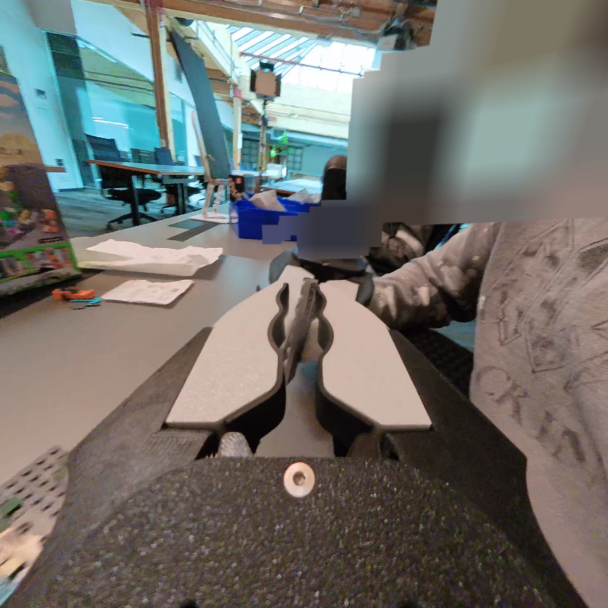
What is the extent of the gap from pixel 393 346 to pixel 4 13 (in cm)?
685.7

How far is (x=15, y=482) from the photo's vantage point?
0.164 meters

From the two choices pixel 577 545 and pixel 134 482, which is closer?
pixel 134 482

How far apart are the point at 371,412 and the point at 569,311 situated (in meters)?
0.227

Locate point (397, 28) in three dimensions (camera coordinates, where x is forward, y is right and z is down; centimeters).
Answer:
(343.4, 126.0, -370.7)

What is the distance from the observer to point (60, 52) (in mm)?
4263

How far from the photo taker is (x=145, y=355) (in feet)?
0.946

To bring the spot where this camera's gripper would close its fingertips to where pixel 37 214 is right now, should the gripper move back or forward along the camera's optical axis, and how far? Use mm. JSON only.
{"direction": "forward", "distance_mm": 225}

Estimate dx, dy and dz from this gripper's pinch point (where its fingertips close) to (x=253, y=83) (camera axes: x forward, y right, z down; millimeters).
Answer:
(2452, -510, -2231)

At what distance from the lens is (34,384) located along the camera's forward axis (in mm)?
236

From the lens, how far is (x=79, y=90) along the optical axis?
4.500m

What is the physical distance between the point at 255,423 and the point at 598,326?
0.238 metres

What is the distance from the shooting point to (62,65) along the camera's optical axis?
4.332 m

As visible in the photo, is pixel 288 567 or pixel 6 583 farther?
pixel 6 583

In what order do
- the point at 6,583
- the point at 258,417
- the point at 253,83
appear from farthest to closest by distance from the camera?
the point at 253,83, the point at 6,583, the point at 258,417

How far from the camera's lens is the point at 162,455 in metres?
0.056

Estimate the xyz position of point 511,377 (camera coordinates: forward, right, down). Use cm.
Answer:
(23.5, 19.1, 6.8)

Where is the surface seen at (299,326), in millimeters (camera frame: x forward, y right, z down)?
(146, -3, 13)

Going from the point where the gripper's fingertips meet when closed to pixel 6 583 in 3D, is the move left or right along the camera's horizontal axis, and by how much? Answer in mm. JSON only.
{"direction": "left", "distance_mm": 147}

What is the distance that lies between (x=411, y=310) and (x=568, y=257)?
0.560 ft

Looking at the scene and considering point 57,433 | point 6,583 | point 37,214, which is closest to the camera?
point 6,583

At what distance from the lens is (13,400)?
0.219 metres

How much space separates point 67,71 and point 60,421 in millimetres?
6996

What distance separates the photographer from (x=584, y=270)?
7.69 inches

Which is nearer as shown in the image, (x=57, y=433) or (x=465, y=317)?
(x=57, y=433)

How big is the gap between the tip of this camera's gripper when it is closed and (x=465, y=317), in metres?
0.347

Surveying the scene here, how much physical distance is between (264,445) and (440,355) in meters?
0.247
